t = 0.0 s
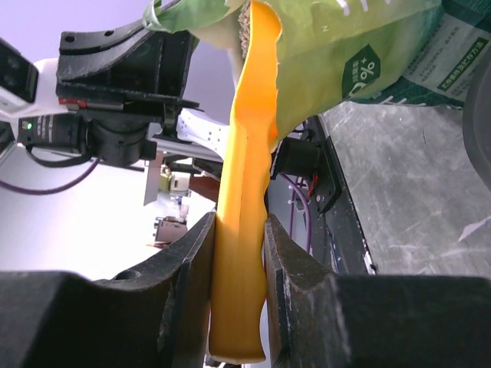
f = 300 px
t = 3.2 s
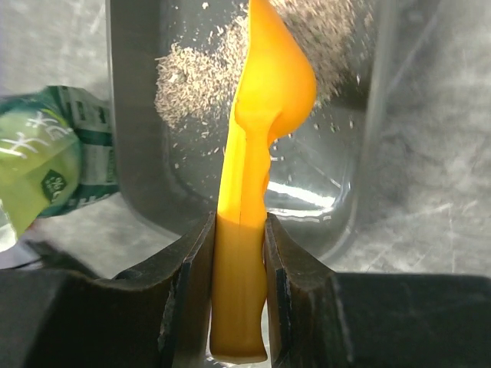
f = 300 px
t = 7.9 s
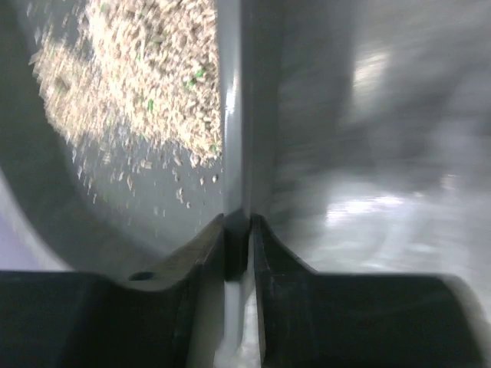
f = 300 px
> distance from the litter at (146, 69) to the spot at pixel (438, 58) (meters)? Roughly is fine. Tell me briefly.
I get 0.16 m.
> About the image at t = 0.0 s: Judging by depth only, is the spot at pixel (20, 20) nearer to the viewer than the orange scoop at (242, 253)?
no
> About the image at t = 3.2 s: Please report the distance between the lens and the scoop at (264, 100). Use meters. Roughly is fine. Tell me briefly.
The camera is 0.15 m from the scoop at (264, 100).
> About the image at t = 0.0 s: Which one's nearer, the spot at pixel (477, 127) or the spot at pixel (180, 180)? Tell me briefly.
The spot at pixel (477, 127) is in front.
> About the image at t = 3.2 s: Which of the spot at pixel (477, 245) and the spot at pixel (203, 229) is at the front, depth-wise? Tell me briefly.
The spot at pixel (203, 229) is the nearer one.
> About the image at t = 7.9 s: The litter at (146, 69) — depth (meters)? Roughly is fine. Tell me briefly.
It's 0.19 m away.
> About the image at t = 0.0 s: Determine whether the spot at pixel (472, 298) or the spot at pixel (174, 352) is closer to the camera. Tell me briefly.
The closer one is the spot at pixel (472, 298).
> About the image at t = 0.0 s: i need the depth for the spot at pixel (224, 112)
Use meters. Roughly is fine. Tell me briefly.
The spot at pixel (224, 112) sits about 0.79 m away.
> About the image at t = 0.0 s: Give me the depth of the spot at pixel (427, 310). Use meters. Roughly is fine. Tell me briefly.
I'd estimate 0.03 m.
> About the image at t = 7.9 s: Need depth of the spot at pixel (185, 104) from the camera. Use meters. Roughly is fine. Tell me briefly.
0.18 m or so.
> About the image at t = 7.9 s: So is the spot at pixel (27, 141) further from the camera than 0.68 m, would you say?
no
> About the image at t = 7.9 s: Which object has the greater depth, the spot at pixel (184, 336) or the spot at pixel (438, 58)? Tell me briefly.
the spot at pixel (438, 58)
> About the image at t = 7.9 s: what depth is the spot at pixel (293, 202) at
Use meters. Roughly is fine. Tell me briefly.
0.18 m or so.
